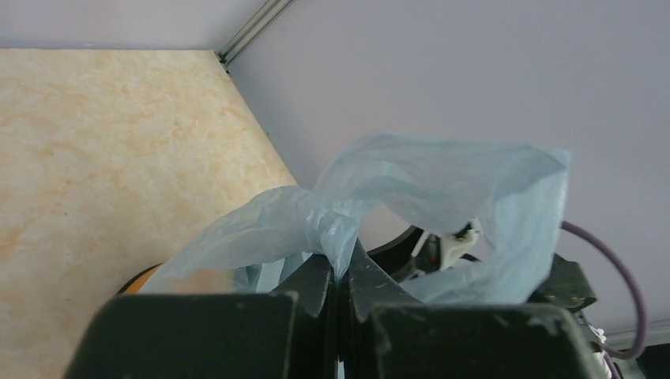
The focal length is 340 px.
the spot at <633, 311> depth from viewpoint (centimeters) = 72
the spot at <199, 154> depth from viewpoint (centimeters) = 65
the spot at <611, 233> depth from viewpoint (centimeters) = 69
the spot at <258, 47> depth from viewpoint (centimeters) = 84
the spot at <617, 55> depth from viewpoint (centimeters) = 58
